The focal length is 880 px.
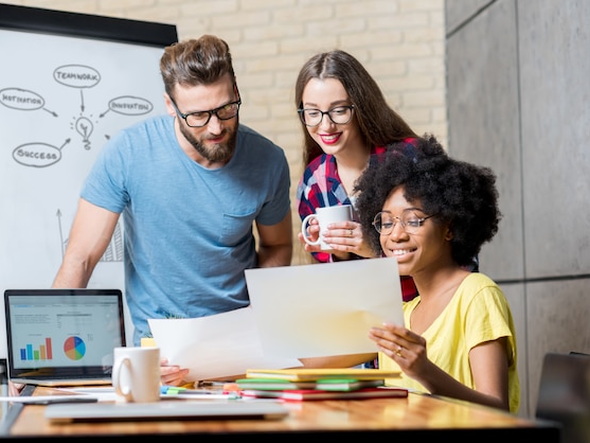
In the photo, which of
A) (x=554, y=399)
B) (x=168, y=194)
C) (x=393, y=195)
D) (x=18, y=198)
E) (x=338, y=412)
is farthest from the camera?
(x=18, y=198)

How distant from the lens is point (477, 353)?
1.79 m

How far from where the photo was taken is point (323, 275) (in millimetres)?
1544

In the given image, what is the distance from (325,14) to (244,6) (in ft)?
1.45

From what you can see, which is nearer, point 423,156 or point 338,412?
point 338,412

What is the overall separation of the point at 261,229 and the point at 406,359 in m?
1.35

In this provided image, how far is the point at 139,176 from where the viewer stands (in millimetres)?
2622

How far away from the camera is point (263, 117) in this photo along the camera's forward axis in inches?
182

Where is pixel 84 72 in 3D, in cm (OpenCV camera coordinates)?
(-81, -57, 337)

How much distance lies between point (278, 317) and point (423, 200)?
0.57 meters

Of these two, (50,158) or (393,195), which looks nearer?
(393,195)

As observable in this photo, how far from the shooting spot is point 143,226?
264 cm

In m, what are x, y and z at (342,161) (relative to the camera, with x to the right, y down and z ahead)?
(0.14, -0.17, 2.57)

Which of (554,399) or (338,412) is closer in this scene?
(338,412)

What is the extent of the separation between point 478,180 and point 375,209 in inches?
10.3

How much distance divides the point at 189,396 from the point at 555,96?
220cm

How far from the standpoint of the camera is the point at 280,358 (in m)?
1.85

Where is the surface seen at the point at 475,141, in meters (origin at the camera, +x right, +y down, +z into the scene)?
(0.89, -0.39, 4.35)

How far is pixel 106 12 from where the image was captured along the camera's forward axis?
188 inches

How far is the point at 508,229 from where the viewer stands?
3.92 meters

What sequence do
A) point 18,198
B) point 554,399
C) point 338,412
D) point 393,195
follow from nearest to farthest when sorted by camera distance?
1. point 338,412
2. point 554,399
3. point 393,195
4. point 18,198

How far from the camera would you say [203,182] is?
263 cm

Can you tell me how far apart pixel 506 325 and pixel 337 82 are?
38.5 inches
